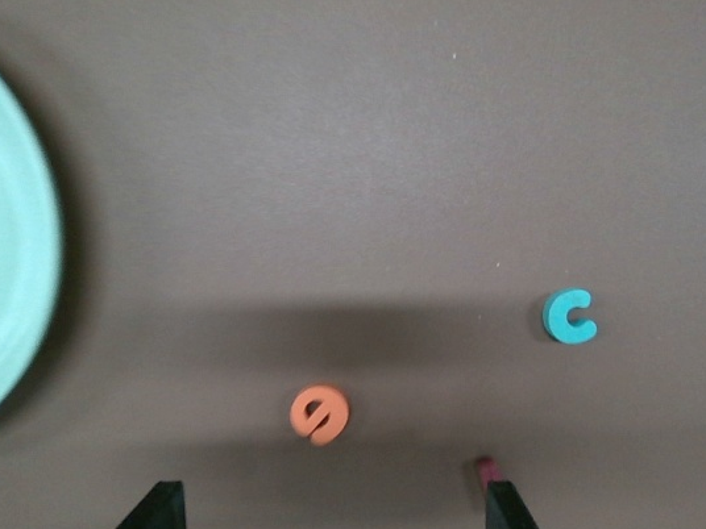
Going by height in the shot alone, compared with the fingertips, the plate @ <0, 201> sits higher.
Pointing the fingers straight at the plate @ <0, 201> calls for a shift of 0.14 m left and 0.10 m up.
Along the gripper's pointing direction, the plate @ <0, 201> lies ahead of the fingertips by 0.06 m.
